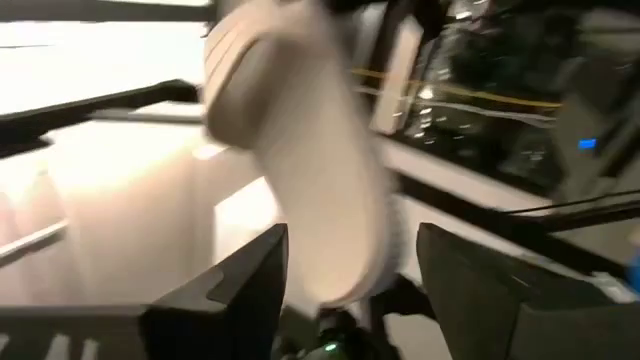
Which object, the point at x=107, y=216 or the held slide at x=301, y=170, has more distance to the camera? point at x=107, y=216
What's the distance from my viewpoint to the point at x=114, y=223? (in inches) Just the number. 92.2
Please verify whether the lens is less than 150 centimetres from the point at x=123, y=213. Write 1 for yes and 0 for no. 0
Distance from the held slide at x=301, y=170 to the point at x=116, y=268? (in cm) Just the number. 291.0
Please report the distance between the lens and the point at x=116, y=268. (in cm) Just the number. 251.4
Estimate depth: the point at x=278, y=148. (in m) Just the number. 0.215
